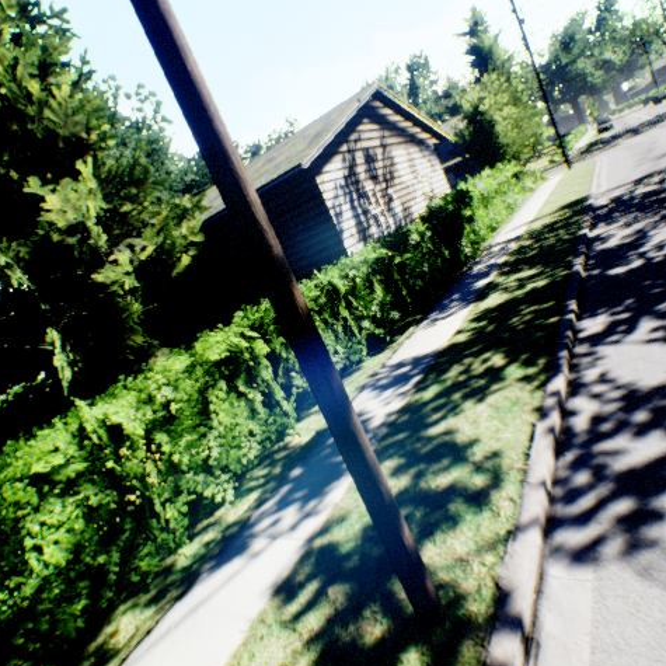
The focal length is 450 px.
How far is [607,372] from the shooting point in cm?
529

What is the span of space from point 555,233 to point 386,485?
12.3 m

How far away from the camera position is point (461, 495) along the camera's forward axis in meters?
4.22

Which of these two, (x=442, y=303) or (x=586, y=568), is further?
(x=442, y=303)

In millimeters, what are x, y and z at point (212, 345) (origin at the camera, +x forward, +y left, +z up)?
(6256, 1679, -152)

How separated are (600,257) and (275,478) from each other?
318 inches

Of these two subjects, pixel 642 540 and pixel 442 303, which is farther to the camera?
pixel 442 303

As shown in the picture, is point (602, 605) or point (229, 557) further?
point (229, 557)

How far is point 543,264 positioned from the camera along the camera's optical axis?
1037cm

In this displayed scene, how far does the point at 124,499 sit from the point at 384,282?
7.93 metres

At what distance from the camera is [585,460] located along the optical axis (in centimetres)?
413

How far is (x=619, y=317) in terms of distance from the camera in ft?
21.2

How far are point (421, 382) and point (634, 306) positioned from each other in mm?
3290

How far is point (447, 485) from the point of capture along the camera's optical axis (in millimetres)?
4432

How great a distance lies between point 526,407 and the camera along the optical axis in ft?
16.8

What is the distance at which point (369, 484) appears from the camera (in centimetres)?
291

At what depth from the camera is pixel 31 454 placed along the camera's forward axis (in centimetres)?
454

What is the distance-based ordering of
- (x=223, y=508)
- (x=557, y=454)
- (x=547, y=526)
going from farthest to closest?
(x=223, y=508), (x=557, y=454), (x=547, y=526)

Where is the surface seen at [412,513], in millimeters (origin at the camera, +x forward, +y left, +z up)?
(4276, -736, -1651)

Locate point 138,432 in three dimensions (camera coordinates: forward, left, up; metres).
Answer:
(5.13, 2.20, -1.10)

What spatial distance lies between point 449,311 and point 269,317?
439cm

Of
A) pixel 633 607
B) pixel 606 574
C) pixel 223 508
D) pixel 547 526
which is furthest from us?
pixel 223 508

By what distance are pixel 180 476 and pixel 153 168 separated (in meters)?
35.0
